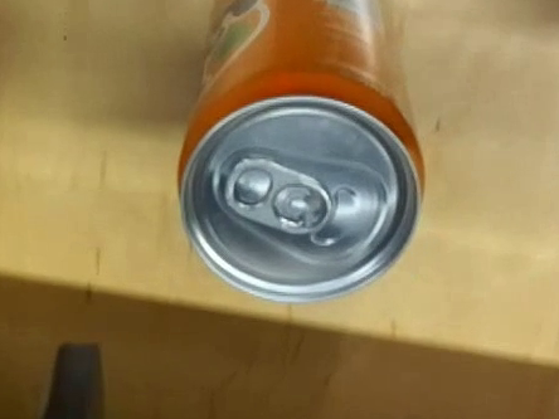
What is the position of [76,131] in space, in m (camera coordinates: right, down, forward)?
(-0.072, -0.027, 0.321)

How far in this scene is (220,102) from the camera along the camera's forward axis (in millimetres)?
210

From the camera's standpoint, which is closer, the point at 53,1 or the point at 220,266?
the point at 220,266

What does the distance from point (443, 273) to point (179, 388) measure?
0.376ft

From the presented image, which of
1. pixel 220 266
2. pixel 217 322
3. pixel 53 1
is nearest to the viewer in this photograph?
pixel 220 266

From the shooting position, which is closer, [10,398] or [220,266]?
[220,266]

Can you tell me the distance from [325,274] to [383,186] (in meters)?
0.03

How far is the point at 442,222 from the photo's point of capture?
1.094 feet

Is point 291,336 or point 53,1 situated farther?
point 291,336

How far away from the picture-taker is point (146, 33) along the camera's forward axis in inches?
11.95

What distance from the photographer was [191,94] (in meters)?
0.31

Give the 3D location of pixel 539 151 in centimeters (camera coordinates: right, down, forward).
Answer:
(8.4, -1.8, 31.8)

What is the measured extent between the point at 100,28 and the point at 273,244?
124 millimetres

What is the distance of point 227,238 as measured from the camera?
215 millimetres

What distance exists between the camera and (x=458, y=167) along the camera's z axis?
0.32 metres

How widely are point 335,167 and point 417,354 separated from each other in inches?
6.83

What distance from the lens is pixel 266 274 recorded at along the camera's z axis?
0.22 metres

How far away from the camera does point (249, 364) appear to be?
0.37 meters

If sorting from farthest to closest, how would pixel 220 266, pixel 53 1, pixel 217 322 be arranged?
pixel 217 322
pixel 53 1
pixel 220 266

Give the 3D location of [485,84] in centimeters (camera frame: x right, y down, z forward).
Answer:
(6.4, -3.9, 30.8)

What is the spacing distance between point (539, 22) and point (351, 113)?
12.2 centimetres

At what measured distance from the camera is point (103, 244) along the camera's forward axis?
1.123ft
